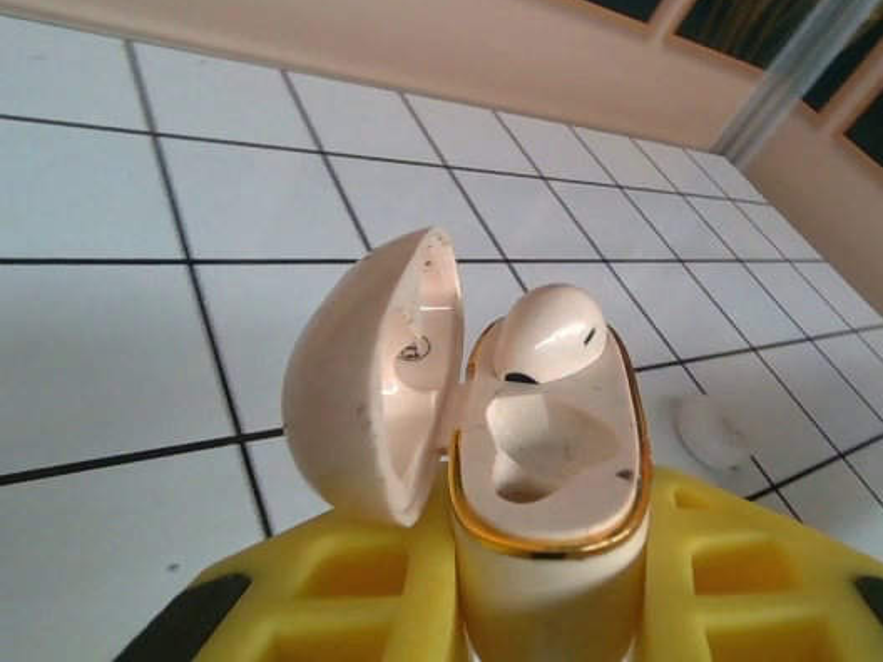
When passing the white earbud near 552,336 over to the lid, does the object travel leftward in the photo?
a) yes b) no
a
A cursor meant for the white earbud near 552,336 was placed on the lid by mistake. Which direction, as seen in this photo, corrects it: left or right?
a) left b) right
b
